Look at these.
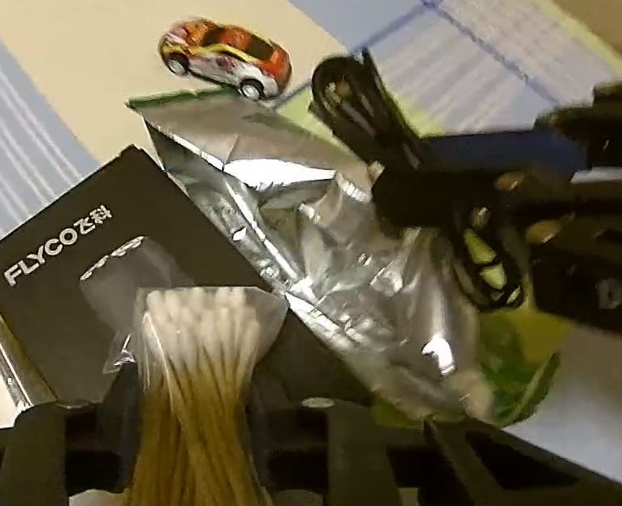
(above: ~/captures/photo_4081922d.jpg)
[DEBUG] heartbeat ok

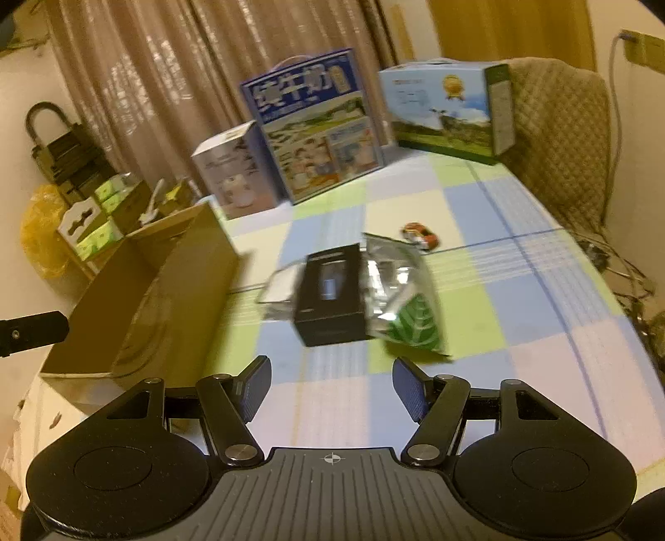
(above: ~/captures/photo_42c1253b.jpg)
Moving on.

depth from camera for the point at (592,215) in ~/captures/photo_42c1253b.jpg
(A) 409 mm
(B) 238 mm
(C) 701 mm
(C)
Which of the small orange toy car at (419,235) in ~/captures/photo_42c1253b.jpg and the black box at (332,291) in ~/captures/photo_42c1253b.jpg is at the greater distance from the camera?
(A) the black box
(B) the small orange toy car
(B)
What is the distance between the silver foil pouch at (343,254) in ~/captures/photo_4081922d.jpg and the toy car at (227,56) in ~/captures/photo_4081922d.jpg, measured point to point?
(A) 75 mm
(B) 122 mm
(B)
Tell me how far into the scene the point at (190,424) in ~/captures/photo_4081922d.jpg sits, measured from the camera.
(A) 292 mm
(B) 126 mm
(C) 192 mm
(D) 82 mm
(B)
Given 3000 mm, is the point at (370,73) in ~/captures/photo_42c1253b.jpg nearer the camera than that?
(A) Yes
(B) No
(A)
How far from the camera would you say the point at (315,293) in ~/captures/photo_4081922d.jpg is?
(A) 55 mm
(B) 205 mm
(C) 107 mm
(B)
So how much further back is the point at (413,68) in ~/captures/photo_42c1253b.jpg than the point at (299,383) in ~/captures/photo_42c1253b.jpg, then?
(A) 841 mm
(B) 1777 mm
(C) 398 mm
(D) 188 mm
(D)
